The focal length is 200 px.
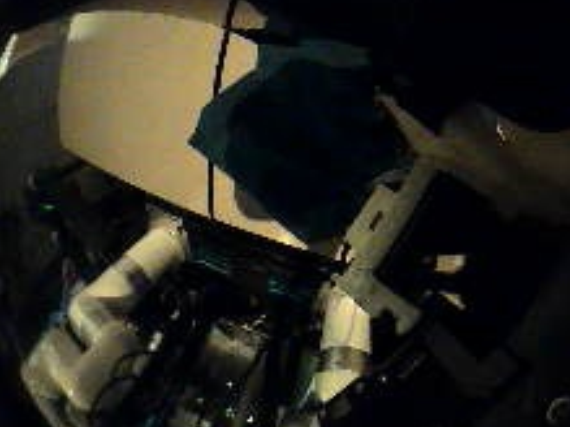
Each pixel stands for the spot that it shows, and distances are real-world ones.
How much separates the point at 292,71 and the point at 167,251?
450 millimetres

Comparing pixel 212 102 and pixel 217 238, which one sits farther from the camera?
pixel 217 238

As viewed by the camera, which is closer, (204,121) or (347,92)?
(347,92)

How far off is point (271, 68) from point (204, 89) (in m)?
0.102

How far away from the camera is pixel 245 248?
419 millimetres

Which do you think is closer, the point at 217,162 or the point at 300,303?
the point at 217,162

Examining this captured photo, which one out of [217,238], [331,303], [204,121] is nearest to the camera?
[204,121]

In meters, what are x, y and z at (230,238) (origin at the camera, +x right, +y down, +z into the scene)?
(-0.117, 0.052, 0.422)

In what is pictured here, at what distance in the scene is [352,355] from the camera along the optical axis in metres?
0.278

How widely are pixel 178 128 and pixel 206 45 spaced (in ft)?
0.411

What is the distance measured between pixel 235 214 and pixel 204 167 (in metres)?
0.086

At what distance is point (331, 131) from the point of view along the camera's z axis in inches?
7.49

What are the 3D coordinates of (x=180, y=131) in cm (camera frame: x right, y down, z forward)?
(-16.0, -11.9, 27.1)

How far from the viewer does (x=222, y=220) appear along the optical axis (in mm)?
330

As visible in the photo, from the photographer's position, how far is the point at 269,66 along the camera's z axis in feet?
0.600

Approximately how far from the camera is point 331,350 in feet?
0.974

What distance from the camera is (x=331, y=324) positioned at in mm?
340

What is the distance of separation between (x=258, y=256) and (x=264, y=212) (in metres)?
0.158

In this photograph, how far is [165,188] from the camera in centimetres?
34.1

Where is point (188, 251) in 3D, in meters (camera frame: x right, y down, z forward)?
(-0.249, 0.096, 0.490)

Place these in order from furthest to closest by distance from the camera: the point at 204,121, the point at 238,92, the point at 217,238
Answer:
the point at 217,238 → the point at 204,121 → the point at 238,92

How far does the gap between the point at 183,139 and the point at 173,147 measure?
0.098ft

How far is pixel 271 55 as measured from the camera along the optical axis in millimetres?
177
